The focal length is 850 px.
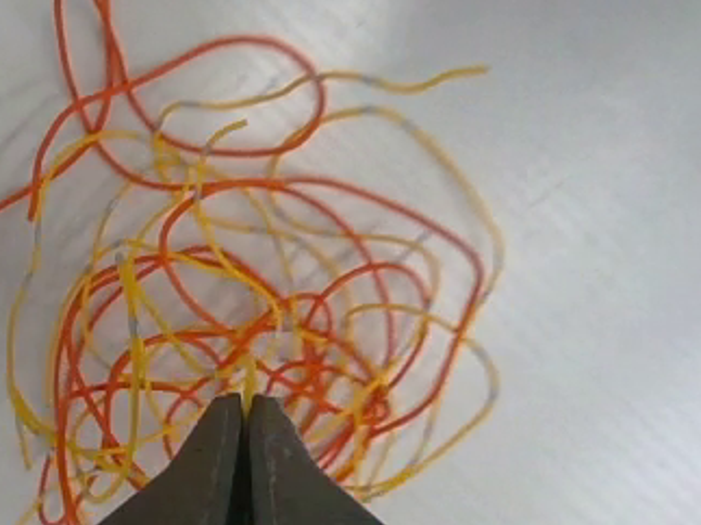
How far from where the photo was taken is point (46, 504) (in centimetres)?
25.2

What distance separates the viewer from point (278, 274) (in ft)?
0.813

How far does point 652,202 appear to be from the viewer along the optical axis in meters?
0.264

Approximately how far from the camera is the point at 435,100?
0.245m

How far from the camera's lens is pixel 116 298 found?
0.790ft

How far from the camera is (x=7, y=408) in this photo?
24.3cm

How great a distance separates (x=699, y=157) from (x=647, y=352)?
60mm

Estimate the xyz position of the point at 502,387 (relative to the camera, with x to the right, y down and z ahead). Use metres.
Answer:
(0.045, 0.039, 0.269)

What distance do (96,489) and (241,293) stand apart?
0.077m

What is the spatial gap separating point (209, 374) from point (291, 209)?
54mm

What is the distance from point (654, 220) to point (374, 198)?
84mm

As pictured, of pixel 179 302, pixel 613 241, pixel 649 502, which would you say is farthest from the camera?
pixel 649 502

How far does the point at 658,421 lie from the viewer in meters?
0.282

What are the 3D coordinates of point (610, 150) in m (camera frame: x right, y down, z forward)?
(0.072, -0.031, 0.258)

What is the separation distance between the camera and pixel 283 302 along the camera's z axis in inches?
9.83

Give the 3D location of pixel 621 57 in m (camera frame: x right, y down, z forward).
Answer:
(0.073, -0.056, 0.252)

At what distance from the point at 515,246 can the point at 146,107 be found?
11.4 cm

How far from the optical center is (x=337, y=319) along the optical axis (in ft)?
0.834

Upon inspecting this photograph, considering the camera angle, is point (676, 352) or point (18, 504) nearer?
point (18, 504)

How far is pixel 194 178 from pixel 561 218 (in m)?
0.107

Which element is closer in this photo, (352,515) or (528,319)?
(352,515)

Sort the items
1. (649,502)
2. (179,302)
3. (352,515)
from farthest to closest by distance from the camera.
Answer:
1. (649,502)
2. (179,302)
3. (352,515)

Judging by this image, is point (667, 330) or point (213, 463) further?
point (667, 330)
